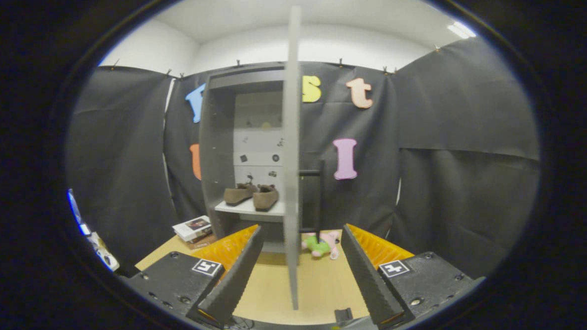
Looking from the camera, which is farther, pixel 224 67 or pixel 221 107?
pixel 224 67

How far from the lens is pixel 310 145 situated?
971 millimetres

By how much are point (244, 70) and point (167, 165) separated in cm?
102.9

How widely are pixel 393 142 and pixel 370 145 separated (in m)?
0.18

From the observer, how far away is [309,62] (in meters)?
0.95

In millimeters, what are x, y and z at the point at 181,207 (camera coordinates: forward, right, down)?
(1063, -921, 384)

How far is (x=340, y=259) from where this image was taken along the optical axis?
2.099 ft

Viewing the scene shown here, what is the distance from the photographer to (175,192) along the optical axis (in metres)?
1.06

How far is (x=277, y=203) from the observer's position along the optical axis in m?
0.68

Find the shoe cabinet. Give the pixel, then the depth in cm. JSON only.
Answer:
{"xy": [217, 148], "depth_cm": 67.0}

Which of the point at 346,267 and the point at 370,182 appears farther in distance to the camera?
the point at 370,182

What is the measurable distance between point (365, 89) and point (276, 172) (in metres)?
0.87

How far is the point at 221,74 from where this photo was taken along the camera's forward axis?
0.54 metres

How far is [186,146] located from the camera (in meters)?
1.07

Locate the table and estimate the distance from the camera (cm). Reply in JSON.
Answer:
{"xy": [321, 287], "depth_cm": 44.2}

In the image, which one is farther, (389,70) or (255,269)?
(389,70)

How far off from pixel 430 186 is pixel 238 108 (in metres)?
1.21

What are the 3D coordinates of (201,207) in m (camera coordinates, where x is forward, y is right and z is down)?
(1.054, -0.699, 0.357)

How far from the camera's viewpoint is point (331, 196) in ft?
3.26
